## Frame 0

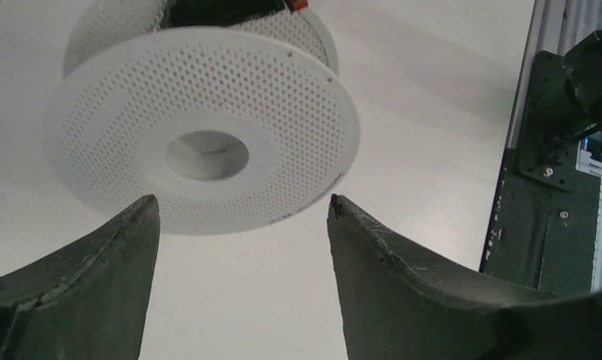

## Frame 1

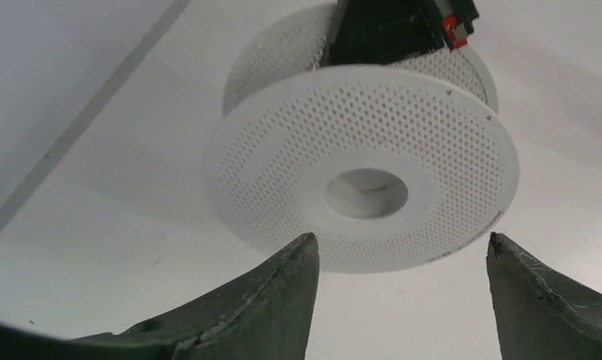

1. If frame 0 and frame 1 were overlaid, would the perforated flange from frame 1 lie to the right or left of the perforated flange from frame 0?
right
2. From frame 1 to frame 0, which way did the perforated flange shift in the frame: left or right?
left
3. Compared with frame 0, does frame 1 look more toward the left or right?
left
